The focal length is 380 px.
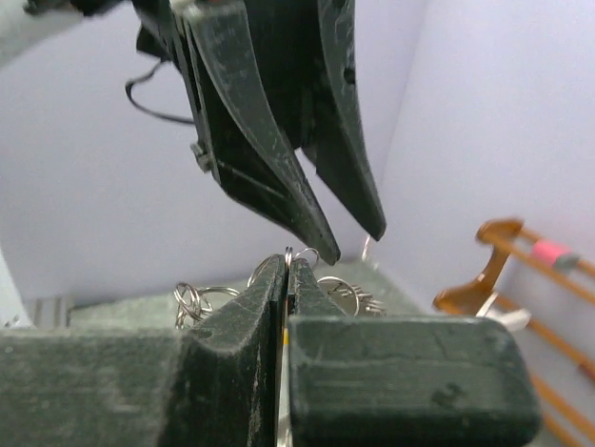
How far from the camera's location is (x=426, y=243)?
866mm

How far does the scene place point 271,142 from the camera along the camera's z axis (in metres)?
0.16

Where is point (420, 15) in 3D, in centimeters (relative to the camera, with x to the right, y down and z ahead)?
(26.8, -45.4, 80.2)

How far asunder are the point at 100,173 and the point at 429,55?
2.341 ft

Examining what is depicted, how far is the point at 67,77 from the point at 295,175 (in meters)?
0.58

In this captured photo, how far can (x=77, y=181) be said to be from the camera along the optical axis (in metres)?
0.66

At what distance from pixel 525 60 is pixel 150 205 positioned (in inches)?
28.65

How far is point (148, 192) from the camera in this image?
2.360ft

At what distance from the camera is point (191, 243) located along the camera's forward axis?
32.08 inches

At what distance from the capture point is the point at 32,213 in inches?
25.51

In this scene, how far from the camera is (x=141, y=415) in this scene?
0.098 ft

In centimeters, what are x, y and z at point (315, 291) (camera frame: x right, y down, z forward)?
(0.5, 1.9, 10.6)

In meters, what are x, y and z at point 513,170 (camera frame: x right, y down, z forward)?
(0.389, -0.096, 0.661)

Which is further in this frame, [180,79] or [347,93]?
[180,79]

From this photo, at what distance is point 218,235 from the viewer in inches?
32.86

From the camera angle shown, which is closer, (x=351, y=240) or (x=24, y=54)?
(x=24, y=54)

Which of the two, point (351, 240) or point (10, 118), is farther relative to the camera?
point (351, 240)

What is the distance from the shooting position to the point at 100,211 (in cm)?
69.6

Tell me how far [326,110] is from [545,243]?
0.55 metres

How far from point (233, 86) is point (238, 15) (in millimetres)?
25

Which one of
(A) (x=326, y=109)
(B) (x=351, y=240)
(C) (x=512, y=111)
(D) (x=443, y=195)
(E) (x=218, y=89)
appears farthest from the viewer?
(B) (x=351, y=240)

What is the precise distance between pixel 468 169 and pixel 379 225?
64.8 centimetres

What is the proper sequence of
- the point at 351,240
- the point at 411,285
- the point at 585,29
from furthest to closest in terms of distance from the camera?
1. the point at 351,240
2. the point at 411,285
3. the point at 585,29
